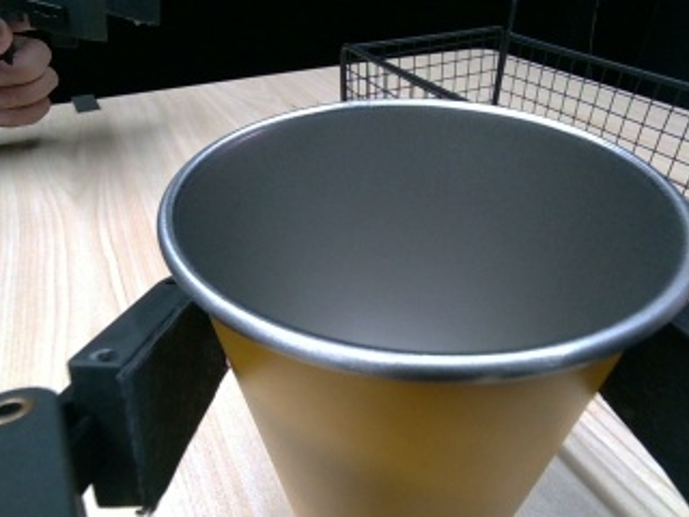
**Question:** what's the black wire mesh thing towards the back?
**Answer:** it looks like a black wire basket.

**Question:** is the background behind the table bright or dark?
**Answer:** the background behind the table is very dark, almost black.

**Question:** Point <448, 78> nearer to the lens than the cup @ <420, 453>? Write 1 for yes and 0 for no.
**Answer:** 0

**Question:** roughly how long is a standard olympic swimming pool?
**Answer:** 50 metres

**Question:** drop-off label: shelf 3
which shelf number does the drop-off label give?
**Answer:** the label says shelf 3.

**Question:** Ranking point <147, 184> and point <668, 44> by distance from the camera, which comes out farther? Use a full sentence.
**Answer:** Of the two, point <147, 184> and point <668, 44>, the farther is point <668, 44>.

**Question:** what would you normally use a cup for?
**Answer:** a cup is normally used for holding drinks.

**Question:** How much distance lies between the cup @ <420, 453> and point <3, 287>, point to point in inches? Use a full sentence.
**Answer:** In the real scene, the cup @ <420, 453> and point <3, 287> are separated by 10.1 inches, point to point.

